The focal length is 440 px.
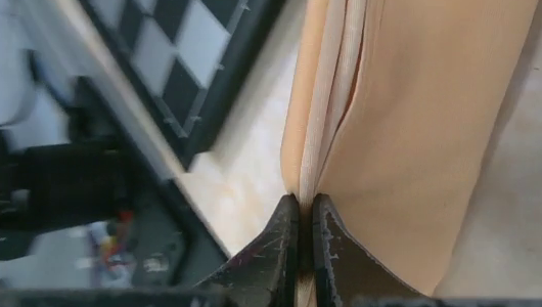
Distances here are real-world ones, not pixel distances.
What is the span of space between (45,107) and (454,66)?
45.6 centimetres

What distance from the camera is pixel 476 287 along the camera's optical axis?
16.4cm

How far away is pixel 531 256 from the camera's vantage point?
0.15 m

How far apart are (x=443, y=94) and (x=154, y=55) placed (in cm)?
19.2

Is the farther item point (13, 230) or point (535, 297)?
point (13, 230)

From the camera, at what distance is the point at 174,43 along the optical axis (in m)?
0.26

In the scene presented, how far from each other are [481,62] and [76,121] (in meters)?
0.37

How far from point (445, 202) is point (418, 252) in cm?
2.1

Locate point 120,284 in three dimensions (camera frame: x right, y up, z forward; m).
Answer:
(-0.123, -0.108, 0.383)

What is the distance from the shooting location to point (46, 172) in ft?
1.03

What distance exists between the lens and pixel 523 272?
15.0cm

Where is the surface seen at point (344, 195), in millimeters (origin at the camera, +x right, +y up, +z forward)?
(24, -14, 144)

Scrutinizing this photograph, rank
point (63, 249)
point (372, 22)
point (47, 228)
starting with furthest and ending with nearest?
point (63, 249) → point (47, 228) → point (372, 22)

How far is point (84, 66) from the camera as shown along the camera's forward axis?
0.41 m

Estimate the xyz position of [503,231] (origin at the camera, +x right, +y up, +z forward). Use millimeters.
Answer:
(85, -29, 154)

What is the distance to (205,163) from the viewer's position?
289mm

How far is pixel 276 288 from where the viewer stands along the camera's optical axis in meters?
0.08

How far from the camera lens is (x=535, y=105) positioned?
0.14m

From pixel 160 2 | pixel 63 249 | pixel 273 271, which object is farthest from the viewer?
pixel 63 249

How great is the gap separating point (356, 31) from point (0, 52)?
1.854 ft

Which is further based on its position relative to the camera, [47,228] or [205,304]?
[47,228]

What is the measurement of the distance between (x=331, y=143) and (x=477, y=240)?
0.242 feet

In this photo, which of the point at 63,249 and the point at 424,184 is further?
the point at 63,249
